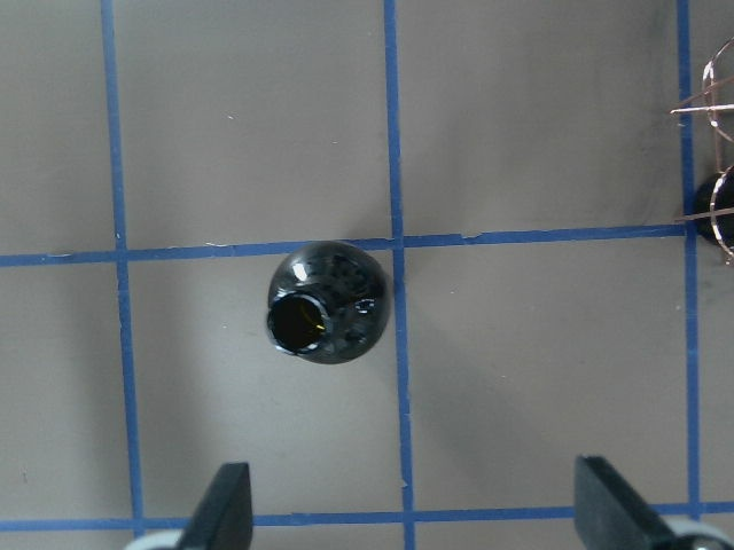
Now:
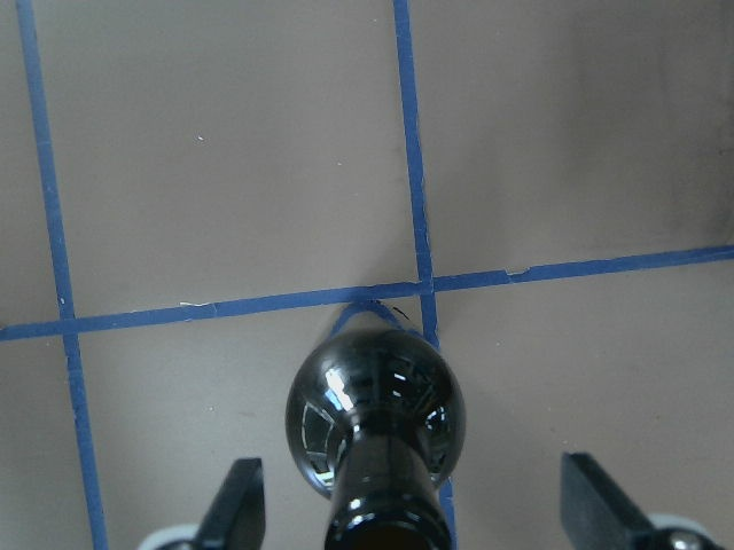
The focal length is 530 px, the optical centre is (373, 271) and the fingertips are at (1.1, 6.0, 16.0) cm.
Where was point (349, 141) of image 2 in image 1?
[343, 126]
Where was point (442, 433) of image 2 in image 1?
[368, 315]
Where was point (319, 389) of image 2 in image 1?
[289, 277]
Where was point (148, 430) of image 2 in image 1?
[176, 340]
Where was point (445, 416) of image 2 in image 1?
[373, 305]
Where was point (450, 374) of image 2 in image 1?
[386, 286]
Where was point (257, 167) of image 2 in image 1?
[271, 142]
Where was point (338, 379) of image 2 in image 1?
[302, 268]
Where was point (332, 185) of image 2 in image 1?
[328, 159]
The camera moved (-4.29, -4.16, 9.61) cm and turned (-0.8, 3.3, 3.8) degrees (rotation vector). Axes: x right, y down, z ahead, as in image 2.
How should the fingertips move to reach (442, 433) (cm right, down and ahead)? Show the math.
Match in image 1: (368, 315)
Lens distortion: small
Without the rotation = (368, 315) rotated by (0.8, -3.3, -3.8) degrees = (340, 309)
Shift in y = 309 − 433 = -124 px
Pixels from centre = 309 − 271 = 38 px
Depth = (focal length × move down − pixels from centre × move ahead) / shift = (530 × (-4.16) − 38 × 9.61) / (-124) = (-2204.8 − 365.18) / (-124) = -2569.98 / (-124) = 20.7 cm
Right of the camera = (x − centre x) × depth / focal length = (442 − 373) × 20.7 / 530 = 2.7 cm
Down from the camera = (y − centre y) × depth / focal length = (433 − 271) × 20.7 / 530 = 6.3 cm
Offset = (right, down, depth) − fingertips = (2.7, 6.3, 20.7) − (1.1, 6.0, 16.0) = (1.6, 0.3, 4.7) cm
Between the fingers? no
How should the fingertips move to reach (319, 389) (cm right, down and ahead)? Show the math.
Match in image 1: (289, 277)
Lens distortion: small
Without the rotation = (289, 277) rotated by (0.8, -3.3, -3.8) degrees = (258, 276)
Shift in y = 276 − 389 = -113 px
Pixels from centre = 276 − 271 = 5 px
Depth = (focal length × move down − pixels from centre × move ahead) / shift = (530 × (-4.16) − 5 × 9.61) / (-113) = (-2204.8 − 48.05) / (-113) = -2252.85 / (-113) = 19.9 cm
Right of the camera = (x − centre x) × depth / focal length = (319 − 373) × 19.9 / 530 = -2.0 cm
Down from the camera = (y − centre y) × depth / focal length = (389 − 271) × 19.9 / 530 = 4.4 cm
Offset = (right, down, depth) − fingertips = (-2.0, 4.4, 19.9) − (1.1, 6.0, 16.0) = (-3.1, -1.6, 3.9) cm
Between the fingers? no
